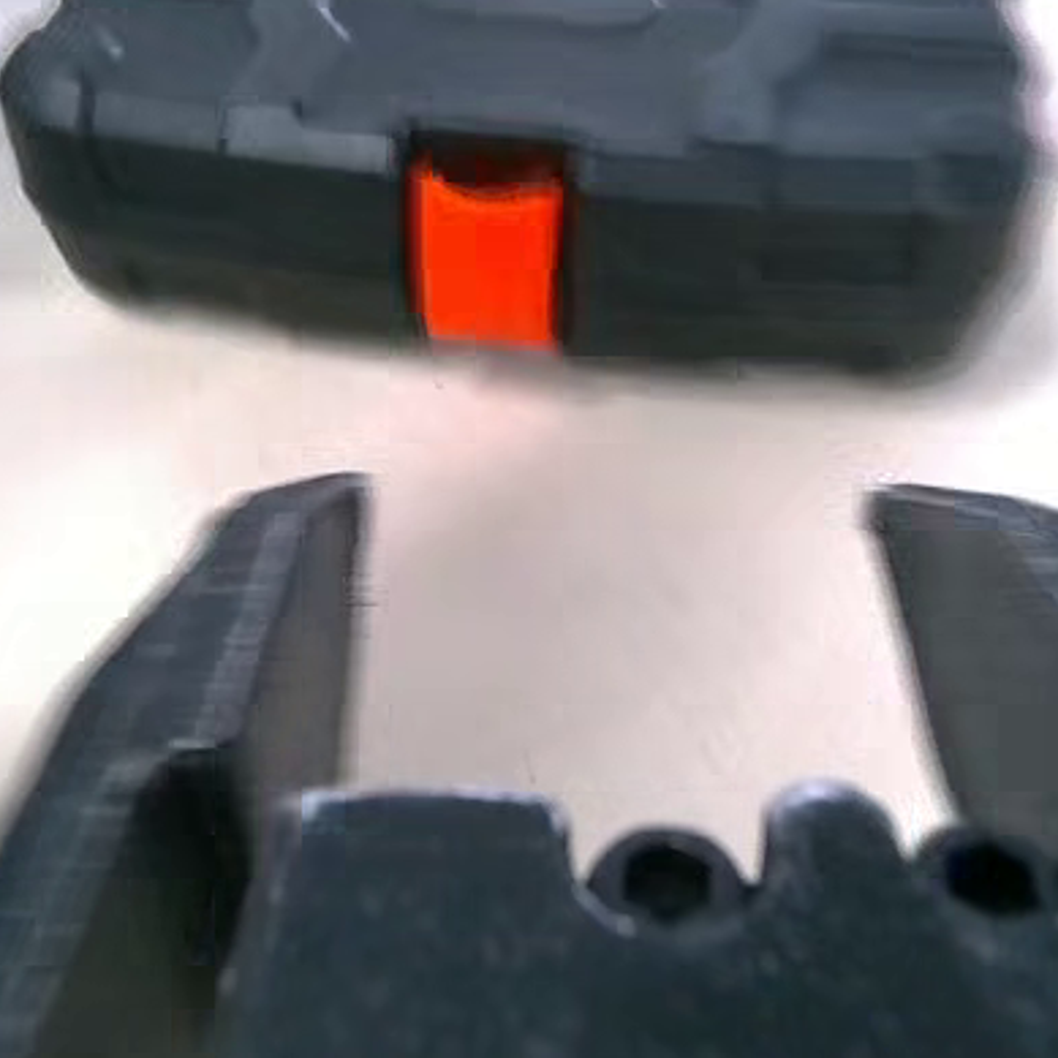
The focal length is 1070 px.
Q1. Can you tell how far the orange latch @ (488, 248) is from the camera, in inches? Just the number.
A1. 8.0

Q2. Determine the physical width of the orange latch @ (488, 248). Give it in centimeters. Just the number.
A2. 2.9

